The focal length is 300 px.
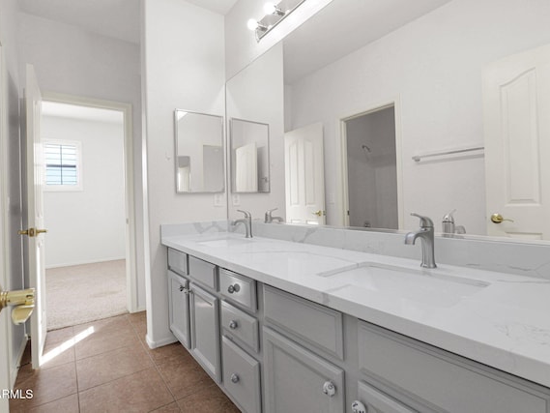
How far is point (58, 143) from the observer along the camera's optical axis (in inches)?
204

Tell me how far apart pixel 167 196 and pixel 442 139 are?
1.85 meters

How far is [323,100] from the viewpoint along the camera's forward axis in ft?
5.40

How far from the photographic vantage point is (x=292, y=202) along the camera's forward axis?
191cm

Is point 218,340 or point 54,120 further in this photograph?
point 54,120

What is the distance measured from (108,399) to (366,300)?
1677 millimetres

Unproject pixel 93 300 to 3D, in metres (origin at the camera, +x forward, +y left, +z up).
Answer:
(3.33, 2.03, -1.05)

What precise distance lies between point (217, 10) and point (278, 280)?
240cm

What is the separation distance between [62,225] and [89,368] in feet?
13.5

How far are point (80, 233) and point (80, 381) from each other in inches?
167

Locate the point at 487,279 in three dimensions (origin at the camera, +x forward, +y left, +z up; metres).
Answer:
(0.97, -0.68, -0.23)

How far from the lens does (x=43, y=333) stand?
7.33ft

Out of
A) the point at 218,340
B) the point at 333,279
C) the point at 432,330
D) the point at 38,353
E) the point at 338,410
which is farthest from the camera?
the point at 38,353

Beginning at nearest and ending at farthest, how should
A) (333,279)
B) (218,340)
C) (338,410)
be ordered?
(338,410)
(333,279)
(218,340)

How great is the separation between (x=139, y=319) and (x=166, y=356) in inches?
32.8

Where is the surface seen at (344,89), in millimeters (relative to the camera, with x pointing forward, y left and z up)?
(1532, -354, 596)

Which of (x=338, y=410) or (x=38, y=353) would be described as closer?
(x=338, y=410)

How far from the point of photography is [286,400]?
42.3 inches

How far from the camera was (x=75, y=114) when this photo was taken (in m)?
5.06

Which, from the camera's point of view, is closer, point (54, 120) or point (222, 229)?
point (222, 229)

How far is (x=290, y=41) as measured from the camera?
6.15 ft

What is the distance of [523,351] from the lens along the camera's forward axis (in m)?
0.53

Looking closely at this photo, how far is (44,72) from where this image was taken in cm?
261
